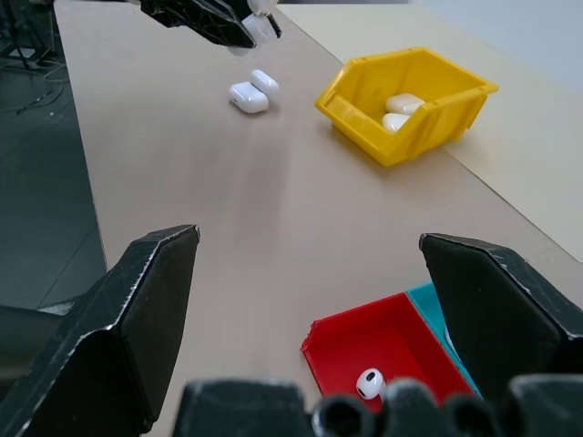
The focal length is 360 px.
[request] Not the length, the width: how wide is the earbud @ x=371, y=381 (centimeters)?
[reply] 2 centimeters.
